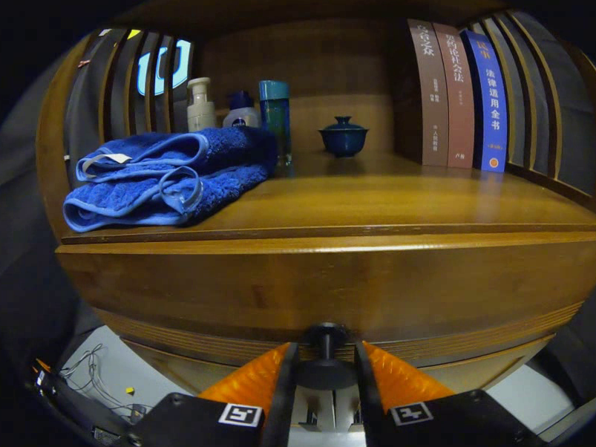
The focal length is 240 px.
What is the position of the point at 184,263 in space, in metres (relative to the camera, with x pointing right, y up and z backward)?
(-0.058, -0.022, -0.112)

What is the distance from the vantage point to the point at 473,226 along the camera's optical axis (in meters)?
0.097

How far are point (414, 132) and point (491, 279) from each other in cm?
25.0

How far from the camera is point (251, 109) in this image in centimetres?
32.0

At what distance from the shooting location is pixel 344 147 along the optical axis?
31.4 centimetres

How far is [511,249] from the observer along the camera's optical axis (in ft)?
0.275

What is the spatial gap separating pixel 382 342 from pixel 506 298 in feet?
0.267

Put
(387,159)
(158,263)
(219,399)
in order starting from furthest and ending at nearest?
(387,159) → (158,263) → (219,399)

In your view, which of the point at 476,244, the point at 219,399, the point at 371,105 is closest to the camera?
the point at 219,399

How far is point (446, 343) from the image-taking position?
112mm

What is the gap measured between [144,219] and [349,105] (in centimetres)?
43.8

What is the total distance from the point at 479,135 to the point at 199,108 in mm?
377

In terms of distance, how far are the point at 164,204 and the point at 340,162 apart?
0.213m

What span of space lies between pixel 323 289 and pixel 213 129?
15.6 cm

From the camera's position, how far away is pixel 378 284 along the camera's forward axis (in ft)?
0.339

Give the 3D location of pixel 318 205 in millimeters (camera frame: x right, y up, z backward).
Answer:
(11, 12, -141)

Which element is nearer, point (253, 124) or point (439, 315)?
point (439, 315)

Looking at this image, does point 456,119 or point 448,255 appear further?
point 456,119

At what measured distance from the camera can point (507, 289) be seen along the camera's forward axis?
92 millimetres

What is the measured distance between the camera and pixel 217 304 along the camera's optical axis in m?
0.122

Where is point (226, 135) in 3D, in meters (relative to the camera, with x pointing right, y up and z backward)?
(-0.057, 0.079, -0.172)

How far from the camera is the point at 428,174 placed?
0.666 feet
